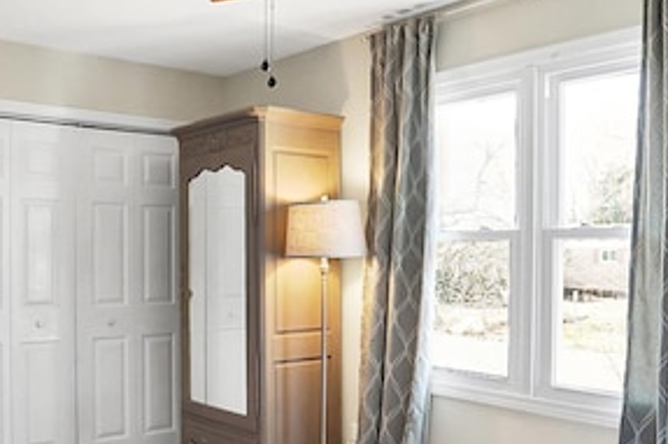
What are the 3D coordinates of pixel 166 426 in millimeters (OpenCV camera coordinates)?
(-1065, 1297, 4789)

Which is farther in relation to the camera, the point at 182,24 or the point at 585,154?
the point at 182,24

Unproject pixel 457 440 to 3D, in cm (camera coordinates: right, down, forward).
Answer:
(55, 100, 357)

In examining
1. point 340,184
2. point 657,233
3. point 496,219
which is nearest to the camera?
point 657,233

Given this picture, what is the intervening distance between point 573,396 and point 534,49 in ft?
4.71

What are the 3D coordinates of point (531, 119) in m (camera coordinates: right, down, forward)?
(0.83, -0.43, 3.38)

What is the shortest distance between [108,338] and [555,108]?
2.83 meters

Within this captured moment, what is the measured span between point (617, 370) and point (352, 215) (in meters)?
1.36

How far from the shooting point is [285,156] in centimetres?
396

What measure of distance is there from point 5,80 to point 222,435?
2.26 meters

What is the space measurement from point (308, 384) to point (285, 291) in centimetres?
51

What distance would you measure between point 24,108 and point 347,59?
70.9 inches

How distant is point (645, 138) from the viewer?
290 cm

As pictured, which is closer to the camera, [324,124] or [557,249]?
[557,249]

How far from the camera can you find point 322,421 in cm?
395

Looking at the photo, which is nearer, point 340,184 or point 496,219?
point 496,219

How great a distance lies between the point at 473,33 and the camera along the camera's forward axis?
11.8 ft

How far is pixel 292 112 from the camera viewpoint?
3940mm

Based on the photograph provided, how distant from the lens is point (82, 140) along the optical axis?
175 inches

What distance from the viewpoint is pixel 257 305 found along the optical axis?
3873mm

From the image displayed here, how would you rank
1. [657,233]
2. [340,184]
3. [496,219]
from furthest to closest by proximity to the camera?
[340,184], [496,219], [657,233]

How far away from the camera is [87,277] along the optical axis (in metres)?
4.45

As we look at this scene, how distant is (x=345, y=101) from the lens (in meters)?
4.20
